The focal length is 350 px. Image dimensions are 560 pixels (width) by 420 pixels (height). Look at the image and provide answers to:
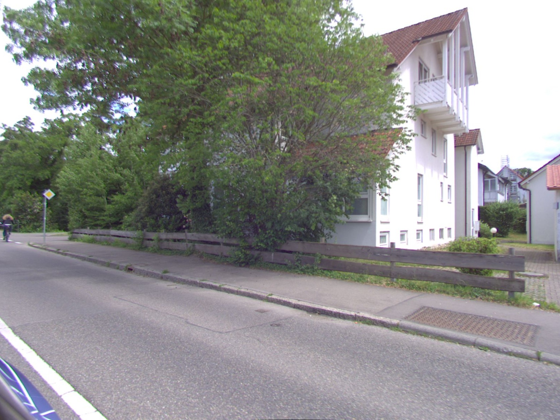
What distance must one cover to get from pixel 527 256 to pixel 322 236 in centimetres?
434

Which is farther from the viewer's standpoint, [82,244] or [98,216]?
[98,216]

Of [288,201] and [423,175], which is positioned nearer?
[288,201]

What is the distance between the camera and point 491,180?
118 feet

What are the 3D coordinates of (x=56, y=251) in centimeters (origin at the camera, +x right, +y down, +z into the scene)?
(-1003, 184, 1624)

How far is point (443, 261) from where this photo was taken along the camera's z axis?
21.6 ft

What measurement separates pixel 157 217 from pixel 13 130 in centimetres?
4393

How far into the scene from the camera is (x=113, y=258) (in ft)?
41.1

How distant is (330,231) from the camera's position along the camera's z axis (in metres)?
10.8

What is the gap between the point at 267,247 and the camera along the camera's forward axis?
9864 millimetres

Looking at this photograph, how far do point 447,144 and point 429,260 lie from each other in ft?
57.0

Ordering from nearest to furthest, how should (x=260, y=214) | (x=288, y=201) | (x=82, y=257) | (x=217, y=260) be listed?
(x=288, y=201) < (x=260, y=214) < (x=217, y=260) < (x=82, y=257)

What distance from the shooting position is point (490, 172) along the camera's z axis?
36.1 meters

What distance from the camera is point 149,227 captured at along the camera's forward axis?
54.9 feet

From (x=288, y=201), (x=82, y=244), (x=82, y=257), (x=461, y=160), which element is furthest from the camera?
(x=461, y=160)

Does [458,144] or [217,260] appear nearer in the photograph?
[217,260]

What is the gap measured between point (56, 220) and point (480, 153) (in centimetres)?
5403

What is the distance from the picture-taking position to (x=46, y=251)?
660 inches

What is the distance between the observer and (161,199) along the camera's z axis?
56.6 ft

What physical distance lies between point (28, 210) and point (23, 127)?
842 inches

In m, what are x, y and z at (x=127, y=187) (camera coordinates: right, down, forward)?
(-9.11, -1.30, 21.33)

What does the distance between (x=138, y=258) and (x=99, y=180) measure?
1228 centimetres

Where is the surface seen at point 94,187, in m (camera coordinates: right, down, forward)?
(-11.51, -1.37, 22.28)
